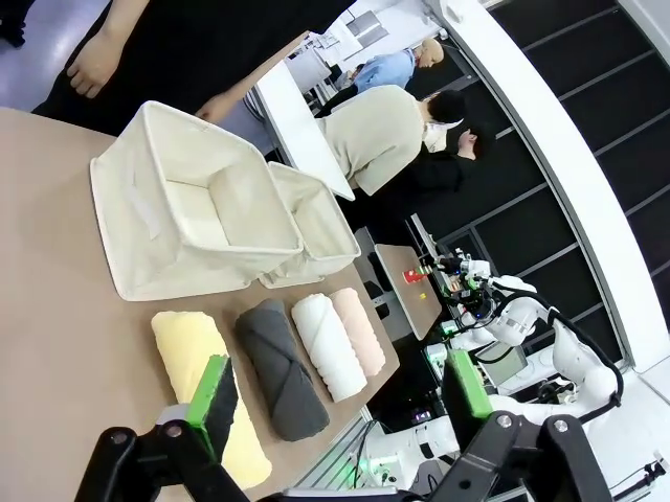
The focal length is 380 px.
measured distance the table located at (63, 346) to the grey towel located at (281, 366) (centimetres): 30.0
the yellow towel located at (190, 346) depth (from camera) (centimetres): 39.8
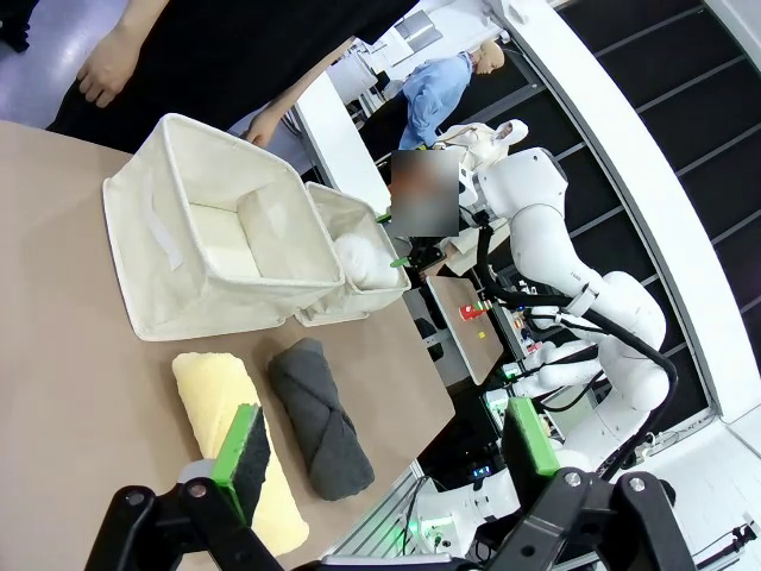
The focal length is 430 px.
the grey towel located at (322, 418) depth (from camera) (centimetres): 52.4
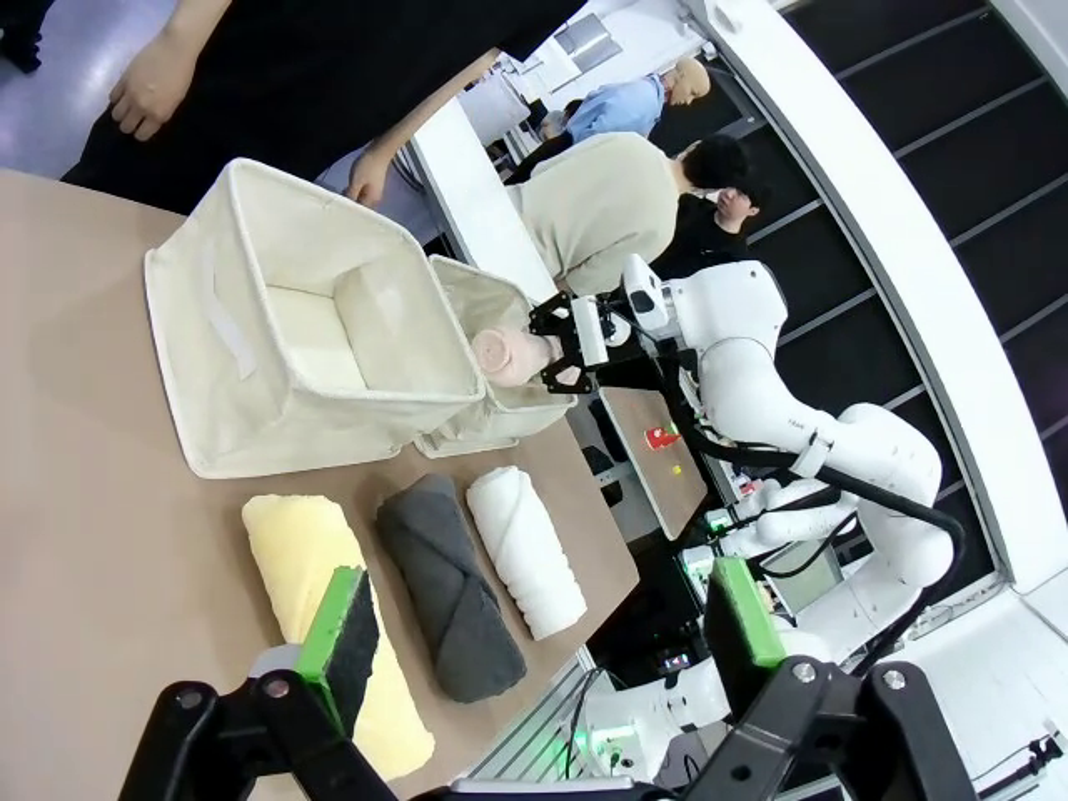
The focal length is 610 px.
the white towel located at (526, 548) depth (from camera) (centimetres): 69.0
